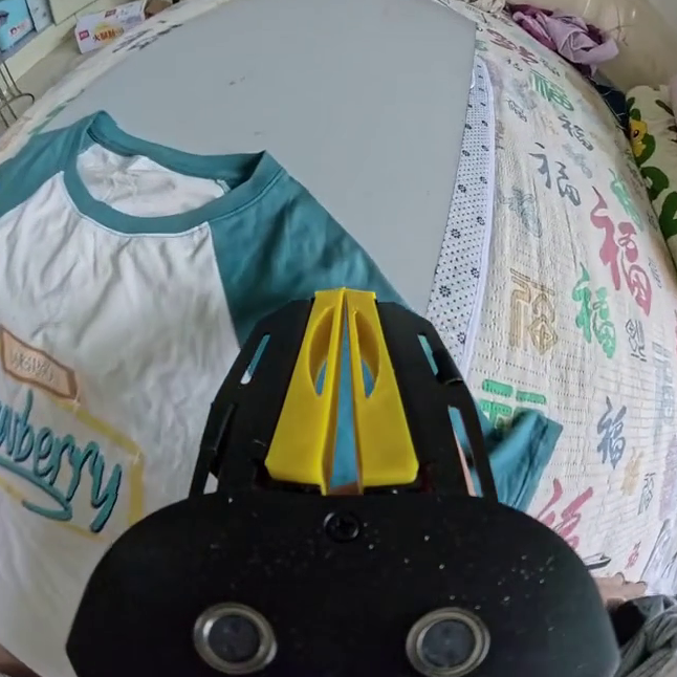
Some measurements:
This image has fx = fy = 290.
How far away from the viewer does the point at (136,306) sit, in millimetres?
Roughly 215 mm from the viewpoint.
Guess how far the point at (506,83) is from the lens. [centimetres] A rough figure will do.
Depth: 48 cm.
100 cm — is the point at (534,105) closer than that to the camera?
yes
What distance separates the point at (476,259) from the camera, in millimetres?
I'd say 311 mm.
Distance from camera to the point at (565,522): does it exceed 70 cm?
no
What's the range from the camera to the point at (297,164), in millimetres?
277 mm, roughly.
